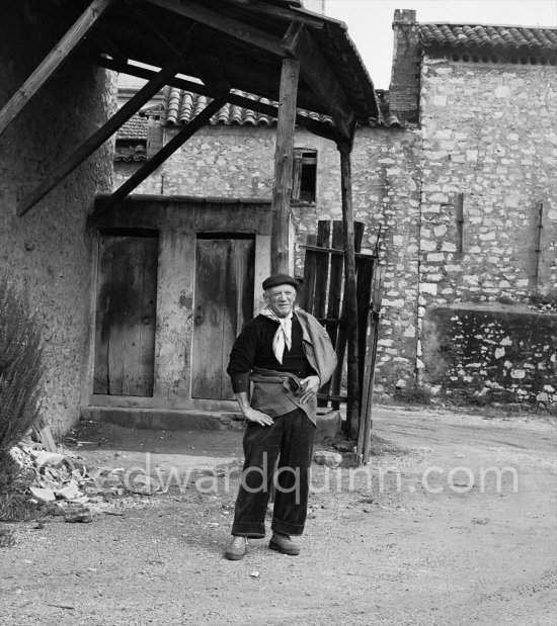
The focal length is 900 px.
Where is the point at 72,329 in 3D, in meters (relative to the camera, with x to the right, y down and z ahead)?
(-2.04, 0.16, 8.88)

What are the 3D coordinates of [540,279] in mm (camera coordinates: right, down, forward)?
(4619, -590, 15805)

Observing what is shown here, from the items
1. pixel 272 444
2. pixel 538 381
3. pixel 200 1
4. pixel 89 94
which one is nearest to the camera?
pixel 272 444

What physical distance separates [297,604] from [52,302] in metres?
4.81

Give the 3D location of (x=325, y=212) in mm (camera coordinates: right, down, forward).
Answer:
(849, -1808, 16156)

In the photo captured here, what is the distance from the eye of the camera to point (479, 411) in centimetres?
1483

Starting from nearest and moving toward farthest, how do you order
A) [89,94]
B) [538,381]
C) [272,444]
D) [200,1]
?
[272,444] < [200,1] < [89,94] < [538,381]

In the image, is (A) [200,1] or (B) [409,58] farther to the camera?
(B) [409,58]

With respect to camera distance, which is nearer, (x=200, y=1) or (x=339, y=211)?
(x=200, y=1)

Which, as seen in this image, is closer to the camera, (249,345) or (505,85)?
(249,345)

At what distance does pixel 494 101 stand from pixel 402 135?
1.73 m

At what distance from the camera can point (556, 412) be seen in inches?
590

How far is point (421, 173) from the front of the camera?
16.1m

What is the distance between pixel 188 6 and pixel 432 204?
9923 millimetres

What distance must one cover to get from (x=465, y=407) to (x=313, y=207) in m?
4.42

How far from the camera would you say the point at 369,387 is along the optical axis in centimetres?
858

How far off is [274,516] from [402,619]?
4.26 feet

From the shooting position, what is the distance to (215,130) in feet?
53.8

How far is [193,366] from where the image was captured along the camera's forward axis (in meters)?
9.40

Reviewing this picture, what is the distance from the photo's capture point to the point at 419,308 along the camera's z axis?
1577cm

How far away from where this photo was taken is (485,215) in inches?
624

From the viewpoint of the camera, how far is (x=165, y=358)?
9398 millimetres

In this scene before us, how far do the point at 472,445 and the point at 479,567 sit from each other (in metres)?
5.34
